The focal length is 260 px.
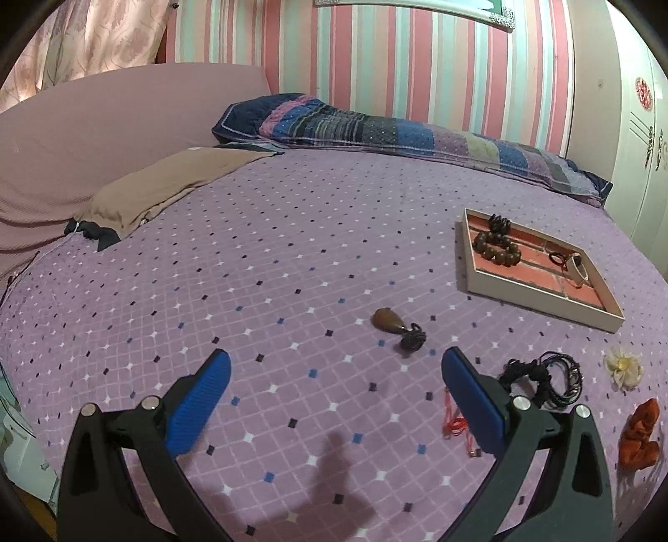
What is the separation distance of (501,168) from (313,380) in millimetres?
1210

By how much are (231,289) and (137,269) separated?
0.659ft

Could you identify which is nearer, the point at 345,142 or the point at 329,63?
the point at 345,142

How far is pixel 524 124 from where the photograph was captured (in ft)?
3.933

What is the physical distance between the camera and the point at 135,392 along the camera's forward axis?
0.591ft

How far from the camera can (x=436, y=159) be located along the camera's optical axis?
98.5 centimetres

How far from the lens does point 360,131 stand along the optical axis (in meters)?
1.049

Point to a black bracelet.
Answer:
(561, 375)

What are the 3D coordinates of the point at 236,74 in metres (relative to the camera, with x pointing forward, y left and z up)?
(1.177, 0.619, 1.268)

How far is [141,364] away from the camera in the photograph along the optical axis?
0.678ft

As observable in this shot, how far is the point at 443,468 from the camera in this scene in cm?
14.7

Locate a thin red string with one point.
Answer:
(454, 421)

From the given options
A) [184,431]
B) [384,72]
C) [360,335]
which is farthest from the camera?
[384,72]

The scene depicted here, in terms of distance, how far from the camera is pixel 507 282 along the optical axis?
0.942 feet

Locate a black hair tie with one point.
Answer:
(521, 370)

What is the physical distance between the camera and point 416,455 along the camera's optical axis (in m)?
0.158

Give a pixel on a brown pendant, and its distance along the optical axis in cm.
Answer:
(390, 319), 26.5 cm

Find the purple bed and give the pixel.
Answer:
[272,259]

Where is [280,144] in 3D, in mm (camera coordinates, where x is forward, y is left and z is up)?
(1119, 263, 628)

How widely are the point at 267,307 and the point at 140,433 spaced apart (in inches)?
9.53

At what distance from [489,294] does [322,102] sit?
164.7 centimetres

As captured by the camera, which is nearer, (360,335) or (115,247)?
(360,335)
